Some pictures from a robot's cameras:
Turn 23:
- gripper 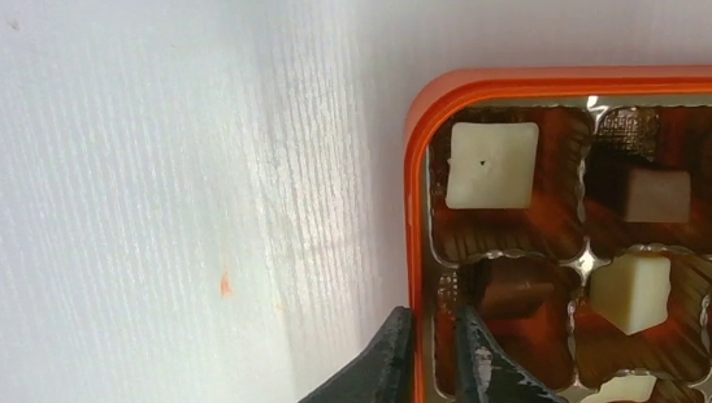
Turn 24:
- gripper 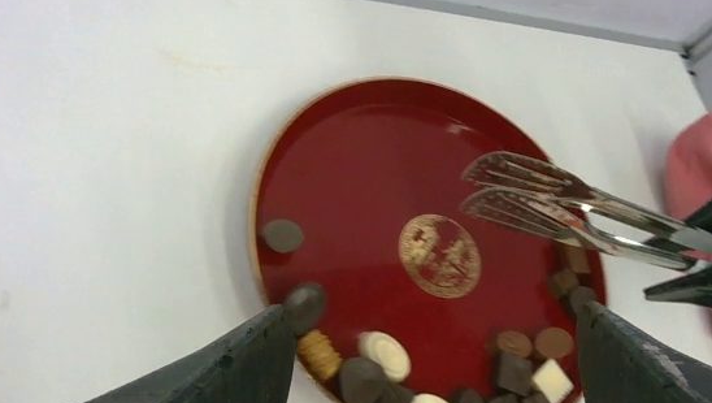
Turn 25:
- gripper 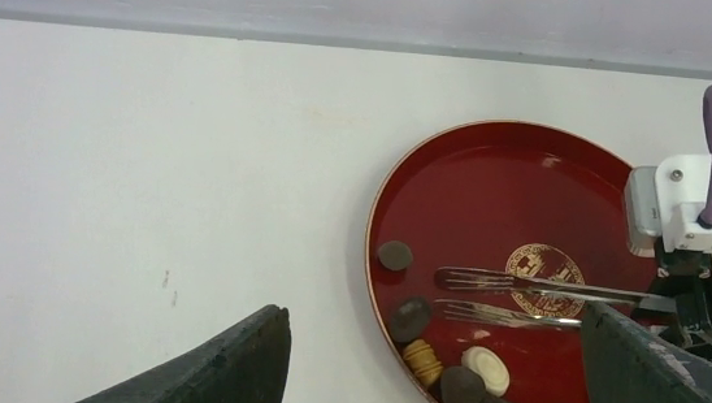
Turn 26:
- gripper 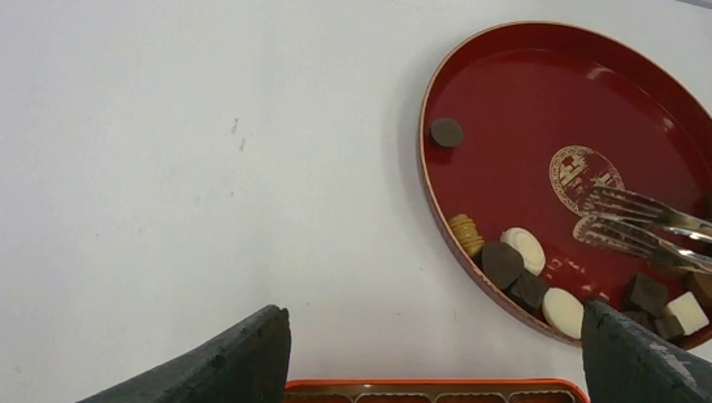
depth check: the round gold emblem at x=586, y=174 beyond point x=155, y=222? Yep
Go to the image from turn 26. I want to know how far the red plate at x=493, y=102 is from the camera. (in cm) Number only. 45.7
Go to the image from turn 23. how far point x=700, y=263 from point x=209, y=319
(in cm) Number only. 17.0
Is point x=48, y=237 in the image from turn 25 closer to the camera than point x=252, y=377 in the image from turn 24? Nope
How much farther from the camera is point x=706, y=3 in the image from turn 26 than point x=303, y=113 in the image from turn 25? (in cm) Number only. 13.0
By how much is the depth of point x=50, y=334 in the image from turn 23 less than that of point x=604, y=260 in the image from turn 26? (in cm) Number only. 18.4
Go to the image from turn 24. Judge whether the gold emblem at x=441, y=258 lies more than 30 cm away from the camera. Yep
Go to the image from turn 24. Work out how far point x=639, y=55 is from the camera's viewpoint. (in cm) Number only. 69.7
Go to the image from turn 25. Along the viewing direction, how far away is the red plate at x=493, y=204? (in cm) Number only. 46.9
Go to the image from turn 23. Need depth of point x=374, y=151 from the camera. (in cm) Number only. 19.1
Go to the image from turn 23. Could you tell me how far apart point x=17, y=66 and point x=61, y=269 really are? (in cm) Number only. 6.8
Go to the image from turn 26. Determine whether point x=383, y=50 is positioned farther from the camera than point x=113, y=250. Yep
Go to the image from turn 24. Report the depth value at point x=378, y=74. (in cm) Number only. 50.1
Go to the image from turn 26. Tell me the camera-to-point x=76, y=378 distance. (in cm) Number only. 31.3
